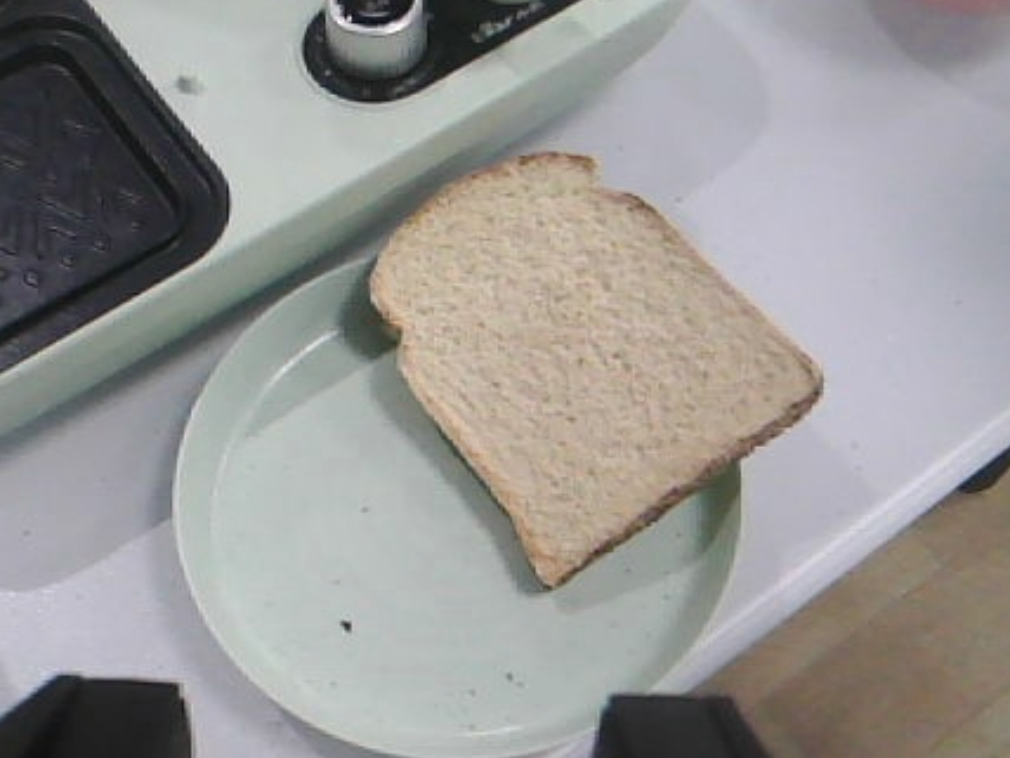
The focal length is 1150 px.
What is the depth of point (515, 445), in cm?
38.1
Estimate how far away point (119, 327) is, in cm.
36.3
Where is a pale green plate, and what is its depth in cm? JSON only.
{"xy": [362, 577], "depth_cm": 38.2}
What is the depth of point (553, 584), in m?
0.37
